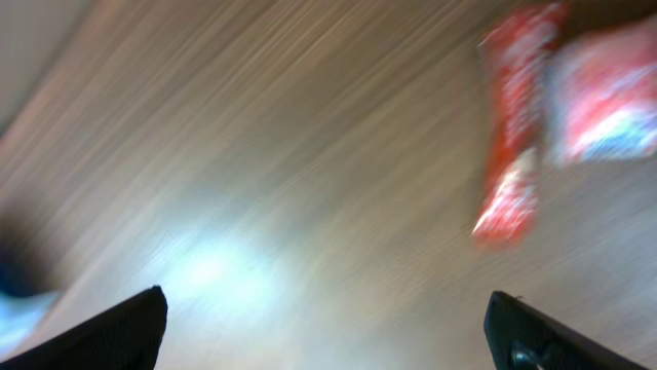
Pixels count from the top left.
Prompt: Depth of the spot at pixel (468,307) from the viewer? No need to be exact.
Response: Around 27 cm.

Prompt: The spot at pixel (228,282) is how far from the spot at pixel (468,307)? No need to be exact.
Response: Around 21 cm.

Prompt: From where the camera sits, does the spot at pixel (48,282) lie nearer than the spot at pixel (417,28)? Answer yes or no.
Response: No.

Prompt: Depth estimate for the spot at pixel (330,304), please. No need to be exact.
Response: Around 29 cm.

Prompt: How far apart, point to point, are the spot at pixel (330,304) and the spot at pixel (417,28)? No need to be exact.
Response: Around 24 cm.

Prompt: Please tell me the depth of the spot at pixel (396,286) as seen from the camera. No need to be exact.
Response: Around 28 cm.

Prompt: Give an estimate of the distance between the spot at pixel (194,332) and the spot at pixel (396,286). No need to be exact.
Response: Around 21 cm.

